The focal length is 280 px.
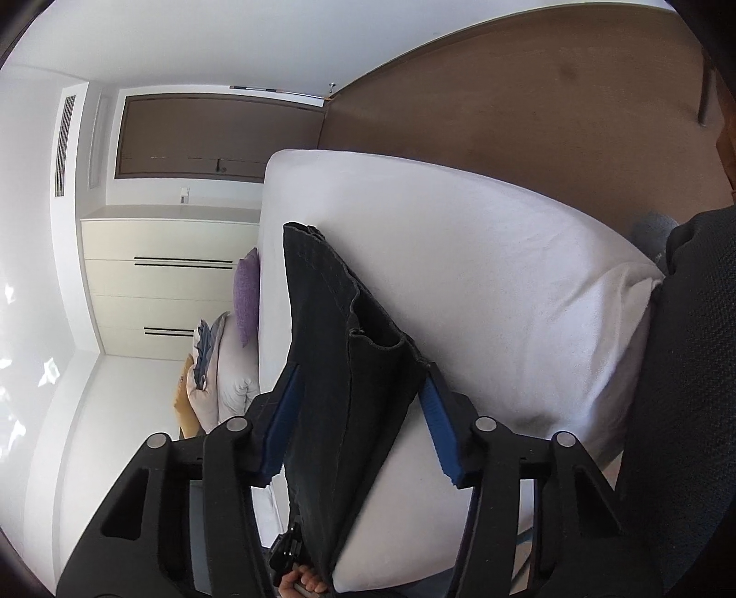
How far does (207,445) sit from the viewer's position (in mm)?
61

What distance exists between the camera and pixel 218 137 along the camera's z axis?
7.964ft

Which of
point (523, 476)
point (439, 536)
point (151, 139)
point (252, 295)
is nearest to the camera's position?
point (523, 476)

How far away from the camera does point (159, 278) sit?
2398mm

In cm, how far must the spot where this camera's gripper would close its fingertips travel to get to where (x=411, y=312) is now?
5.2

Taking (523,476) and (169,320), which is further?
(169,320)

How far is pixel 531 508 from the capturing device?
77 millimetres

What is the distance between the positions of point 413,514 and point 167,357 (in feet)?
11.66

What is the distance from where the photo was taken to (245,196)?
279.7 cm

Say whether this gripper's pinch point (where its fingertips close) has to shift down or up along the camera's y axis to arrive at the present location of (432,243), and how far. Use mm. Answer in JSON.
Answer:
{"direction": "up", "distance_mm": 69}

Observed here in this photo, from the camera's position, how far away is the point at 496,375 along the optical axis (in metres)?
0.11

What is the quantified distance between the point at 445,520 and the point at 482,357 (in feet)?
0.31

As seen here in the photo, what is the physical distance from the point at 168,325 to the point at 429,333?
333.1 centimetres

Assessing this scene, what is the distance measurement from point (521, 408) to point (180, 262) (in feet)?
10.06

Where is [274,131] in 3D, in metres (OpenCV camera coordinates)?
(-0.975, -1.860, 2.600)

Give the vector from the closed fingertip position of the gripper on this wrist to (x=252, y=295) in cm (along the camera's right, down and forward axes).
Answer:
(-46.9, -6.4, 100.2)

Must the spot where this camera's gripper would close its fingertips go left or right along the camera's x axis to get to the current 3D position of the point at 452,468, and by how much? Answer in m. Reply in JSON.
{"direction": "right", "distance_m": 0.024}

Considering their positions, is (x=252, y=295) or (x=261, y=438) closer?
(x=261, y=438)

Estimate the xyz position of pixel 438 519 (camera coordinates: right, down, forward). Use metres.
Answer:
(0.042, 0.122, 0.121)

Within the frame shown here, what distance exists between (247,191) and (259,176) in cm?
20.6

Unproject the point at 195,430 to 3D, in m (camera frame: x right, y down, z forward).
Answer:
(-0.931, 0.709, 1.257)

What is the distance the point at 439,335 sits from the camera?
0.14m

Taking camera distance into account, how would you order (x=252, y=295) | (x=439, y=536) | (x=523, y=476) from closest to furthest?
(x=523, y=476) < (x=439, y=536) < (x=252, y=295)

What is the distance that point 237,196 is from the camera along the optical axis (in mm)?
2759

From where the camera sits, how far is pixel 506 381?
0.10 metres

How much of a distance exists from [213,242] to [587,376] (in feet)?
9.72
